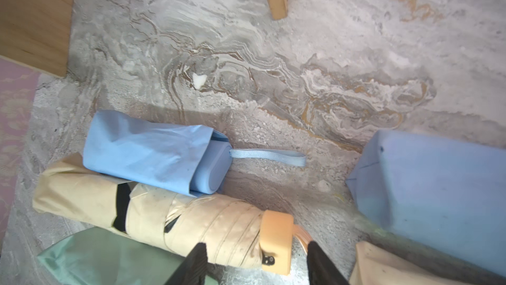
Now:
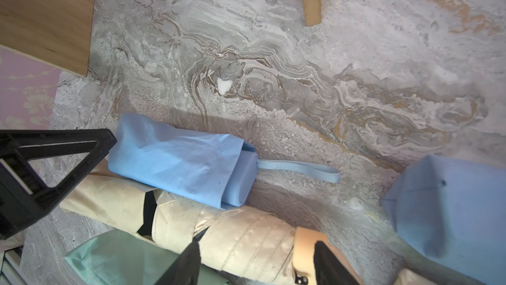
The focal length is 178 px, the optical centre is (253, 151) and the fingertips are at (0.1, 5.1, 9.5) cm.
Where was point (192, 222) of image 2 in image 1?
[164, 211]
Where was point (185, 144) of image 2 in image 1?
[157, 135]
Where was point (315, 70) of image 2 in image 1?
[283, 61]
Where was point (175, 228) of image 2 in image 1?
[148, 219]
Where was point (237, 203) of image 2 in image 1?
[208, 190]
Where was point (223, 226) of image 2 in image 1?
[194, 213]
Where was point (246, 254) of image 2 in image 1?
[215, 239]
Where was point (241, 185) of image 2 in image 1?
[212, 172]
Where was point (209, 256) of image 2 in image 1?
[180, 244]
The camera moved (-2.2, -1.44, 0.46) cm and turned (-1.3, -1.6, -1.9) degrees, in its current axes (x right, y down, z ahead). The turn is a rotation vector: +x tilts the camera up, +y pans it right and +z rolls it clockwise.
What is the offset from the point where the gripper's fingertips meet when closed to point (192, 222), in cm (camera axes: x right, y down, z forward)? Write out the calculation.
In image 1: (164, 211)
Lens distortion: small
With the camera's turn undone = (164, 211) rotated by (1.3, 1.6, 1.9) degrees = (169, 203)
Shift in x = 169 - 192 = -23 px
Pixels from centre = 169 - 253 = -84 px
Depth = (focal length × move right - pixels from centre × move ahead) / shift = (178 × (-2.2) - (-84) × 0.46) / (-23) = (-391.6 - (-38.64)) / (-23) = -352.96 / (-23) = 15.3 cm
Right of the camera ≈ -5.2 cm
Down from the camera ≈ 5.7 cm
Offset = (right, down, depth) - fingertips = (-5.2, 5.7, 15.3) - (0.1, 5.1, 9.5) = (-5.3, 0.6, 5.8) cm
Between the fingers? no
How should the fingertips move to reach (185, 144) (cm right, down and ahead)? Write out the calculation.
In image 1: (157, 135)
Lens distortion: small
With the camera's turn undone = (157, 135) rotated by (1.3, 1.6, 1.9) degrees = (164, 128)
Shift in x = 164 - 185 = -21 px
Pixels from centre = 164 - 253 = -89 px
Depth = (focal length × move right - pixels from centre × move ahead) / shift = (178 × (-2.2) - (-89) × 0.46) / (-21) = (-391.6 - (-40.94)) / (-21) = -350.66 / (-21) = 16.7 cm
Right of the camera = (x - centre x) × depth / focal length = (185 - 253) × 16.7 / 178 = -6.4 cm
Down from the camera = (y - centre y) × depth / focal length = (144 - 151) × 16.7 / 178 = -0.7 cm
Offset = (right, down, depth) - fingertips = (-6.4, -0.7, 16.7) - (0.1, 5.1, 9.5) = (-6.5, -5.8, 7.2) cm
Between the fingers? no
